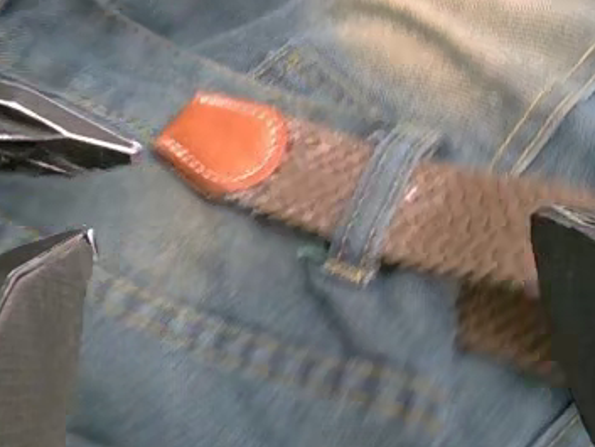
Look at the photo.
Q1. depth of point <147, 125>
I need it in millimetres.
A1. 212mm

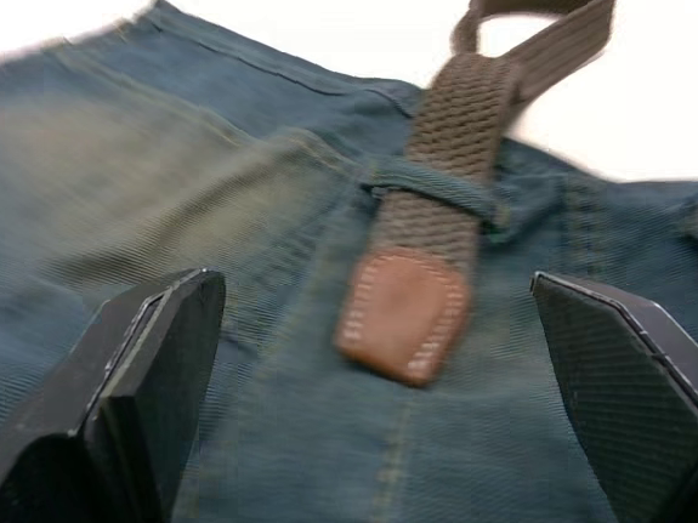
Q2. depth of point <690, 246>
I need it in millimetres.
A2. 152mm

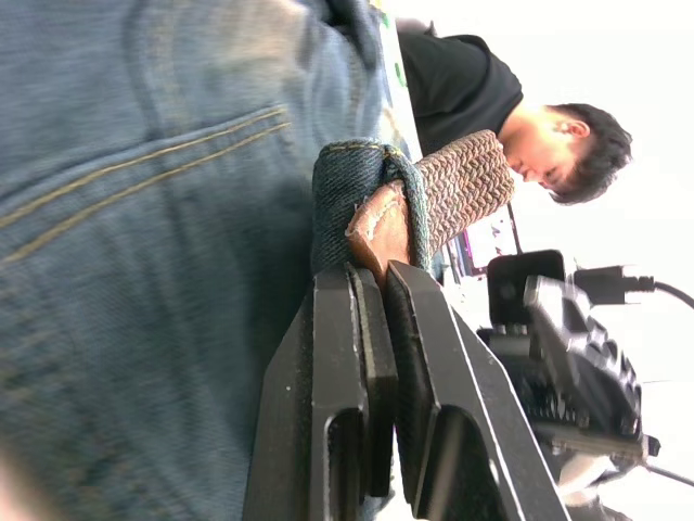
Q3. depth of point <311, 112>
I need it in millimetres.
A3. 221mm

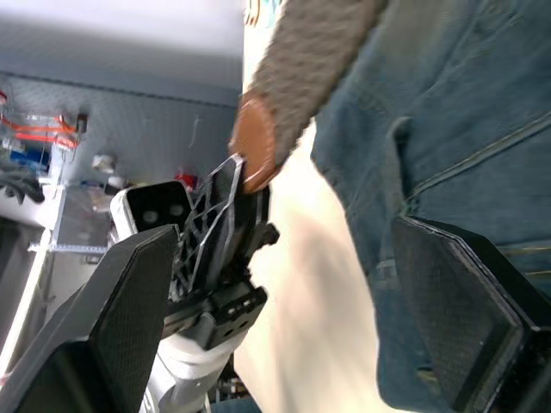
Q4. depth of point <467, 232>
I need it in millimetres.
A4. 74mm

